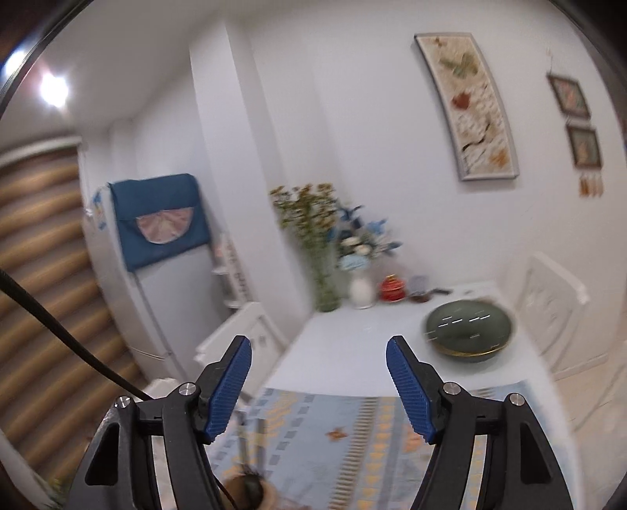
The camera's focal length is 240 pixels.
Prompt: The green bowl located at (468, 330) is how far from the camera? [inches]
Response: 23.6 inches

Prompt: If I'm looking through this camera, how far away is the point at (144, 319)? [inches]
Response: 34.7 inches

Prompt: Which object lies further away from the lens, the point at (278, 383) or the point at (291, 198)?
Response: the point at (291, 198)

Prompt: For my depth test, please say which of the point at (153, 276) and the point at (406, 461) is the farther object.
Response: the point at (153, 276)

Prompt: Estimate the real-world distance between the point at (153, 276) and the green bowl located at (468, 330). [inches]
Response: 50.0 inches

